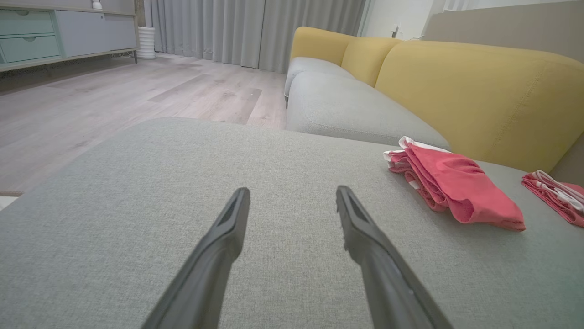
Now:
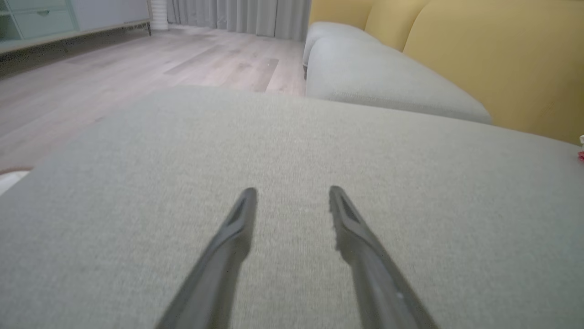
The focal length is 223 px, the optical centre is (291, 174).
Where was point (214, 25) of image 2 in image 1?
[200, 56]
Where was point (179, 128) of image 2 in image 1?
[164, 159]
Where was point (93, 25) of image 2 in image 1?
[79, 52]
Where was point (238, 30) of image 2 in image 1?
[223, 61]
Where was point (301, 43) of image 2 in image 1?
[283, 75]
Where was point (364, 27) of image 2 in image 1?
[340, 63]
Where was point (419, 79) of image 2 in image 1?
[386, 113]
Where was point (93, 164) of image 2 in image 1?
[83, 191]
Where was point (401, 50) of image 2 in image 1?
[373, 85]
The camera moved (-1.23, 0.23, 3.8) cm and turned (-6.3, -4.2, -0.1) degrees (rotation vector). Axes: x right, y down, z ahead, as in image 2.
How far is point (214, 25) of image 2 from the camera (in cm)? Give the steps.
Same point in image 1: (200, 56)
Lens distortion: small
With the camera's turn undone = (200, 56) rotated by (6.3, 4.2, 0.1) degrees = (213, 26)
Parallax in x = 213 - 214 = -1 px, too small to triangulate
Depth by eye ~ 334.1 cm
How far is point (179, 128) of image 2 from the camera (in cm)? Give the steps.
Same point in image 1: (164, 159)
Lens distortion: small
With the camera's turn undone = (164, 159) rotated by (6.3, 4.2, 0.1) degrees = (183, 135)
Parallax in y = 135 - 128 = 7 px, too small to triangulate
Depth by eye ~ 30.1 cm
